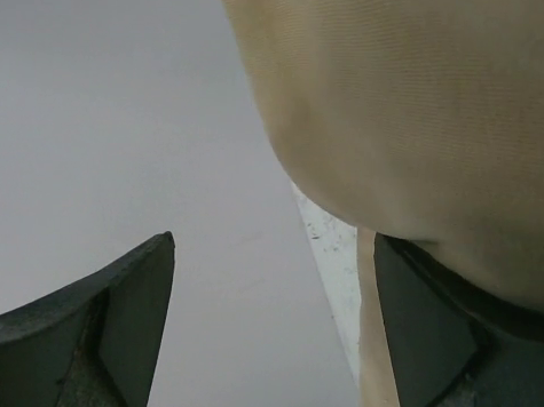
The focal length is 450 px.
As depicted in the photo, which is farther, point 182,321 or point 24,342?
point 182,321

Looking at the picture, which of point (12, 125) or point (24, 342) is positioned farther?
point (12, 125)

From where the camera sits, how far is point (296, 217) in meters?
0.465

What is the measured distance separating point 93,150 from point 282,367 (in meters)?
0.299

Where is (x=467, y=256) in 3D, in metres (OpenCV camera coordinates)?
(0.043, 0.012, 0.098)

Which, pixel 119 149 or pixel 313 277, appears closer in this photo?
pixel 119 149

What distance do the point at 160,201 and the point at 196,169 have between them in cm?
4.6

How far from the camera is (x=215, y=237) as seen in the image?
1.479ft

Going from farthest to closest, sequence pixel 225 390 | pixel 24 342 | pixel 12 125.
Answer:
pixel 225 390, pixel 12 125, pixel 24 342

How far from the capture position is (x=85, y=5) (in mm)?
383

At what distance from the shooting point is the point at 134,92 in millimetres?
407

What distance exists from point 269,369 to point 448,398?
0.434 m

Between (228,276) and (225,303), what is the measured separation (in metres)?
0.029

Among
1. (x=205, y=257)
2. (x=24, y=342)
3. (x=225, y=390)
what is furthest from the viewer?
(x=225, y=390)

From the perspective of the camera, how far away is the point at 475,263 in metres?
0.096

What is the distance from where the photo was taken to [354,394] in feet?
1.714

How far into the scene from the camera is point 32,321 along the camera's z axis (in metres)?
0.076

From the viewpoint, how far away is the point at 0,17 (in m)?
0.371

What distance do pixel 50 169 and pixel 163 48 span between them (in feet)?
0.490

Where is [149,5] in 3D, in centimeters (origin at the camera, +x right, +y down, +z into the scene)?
(-11.0, -17.9, 39.5)

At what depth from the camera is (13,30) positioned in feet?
1.230

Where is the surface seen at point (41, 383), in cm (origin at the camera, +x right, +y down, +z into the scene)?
(-3.3, 2.6, 6.6)

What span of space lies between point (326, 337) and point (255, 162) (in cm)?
21.1
